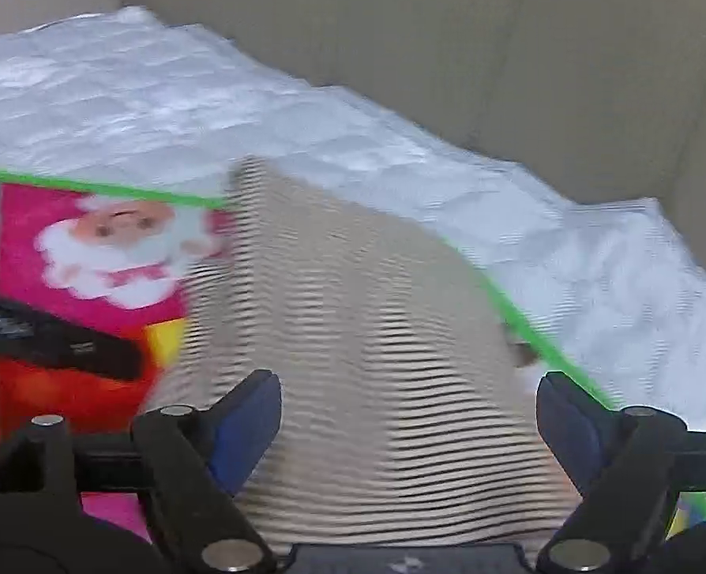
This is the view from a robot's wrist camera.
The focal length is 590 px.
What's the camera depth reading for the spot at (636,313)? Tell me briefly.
36.6 centimetres.
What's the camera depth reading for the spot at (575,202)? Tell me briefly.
49.1 centimetres.
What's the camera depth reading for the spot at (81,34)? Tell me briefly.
70.8 centimetres.
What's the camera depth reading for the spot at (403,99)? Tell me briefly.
57.3 centimetres.
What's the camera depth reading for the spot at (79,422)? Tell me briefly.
25.8 centimetres.
